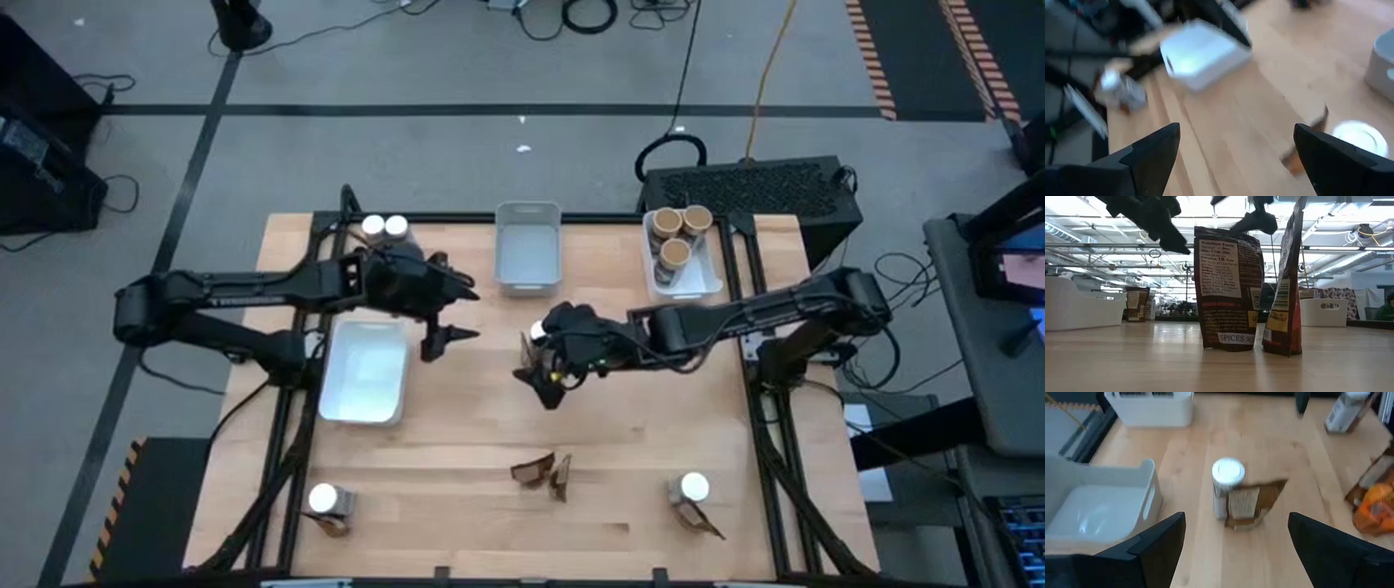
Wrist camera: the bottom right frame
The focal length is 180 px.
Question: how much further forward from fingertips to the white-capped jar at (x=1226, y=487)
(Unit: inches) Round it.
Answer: about 5 in

